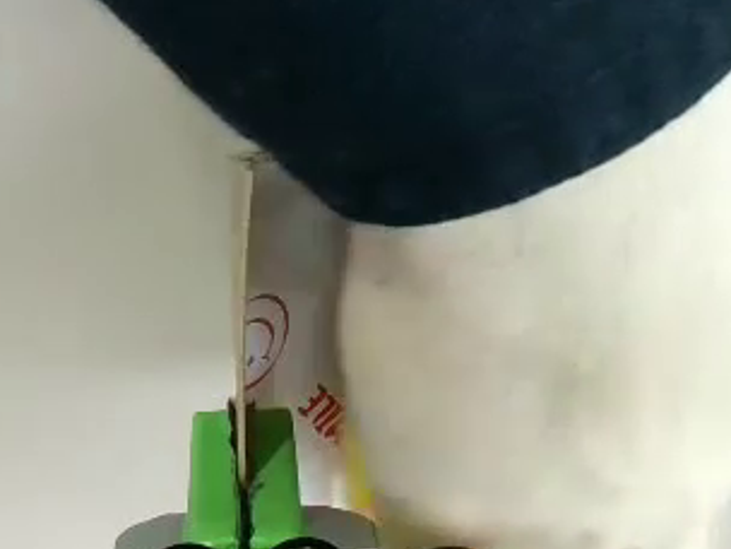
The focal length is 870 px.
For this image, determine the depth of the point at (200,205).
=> 32.0 centimetres
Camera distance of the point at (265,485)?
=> 12.7 centimetres
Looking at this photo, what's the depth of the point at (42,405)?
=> 32.9 centimetres
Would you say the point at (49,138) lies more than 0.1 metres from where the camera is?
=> yes
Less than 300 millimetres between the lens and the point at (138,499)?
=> no
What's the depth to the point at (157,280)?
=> 32.5 centimetres
